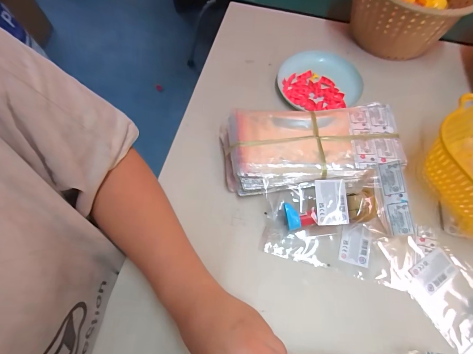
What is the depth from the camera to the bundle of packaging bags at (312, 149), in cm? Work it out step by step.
Opposite edges: (224, 156), (398, 134)
Real span across the line of sight ≈ 27.0 cm
Span in the image = sqrt((398 - 224)^2 + (156 - 134)^2) = 175 px
Focal length ≈ 260 px
Distance from the camera = focal length * real span / span in the image = 260 * 27.0 / 175 = 40.1 cm
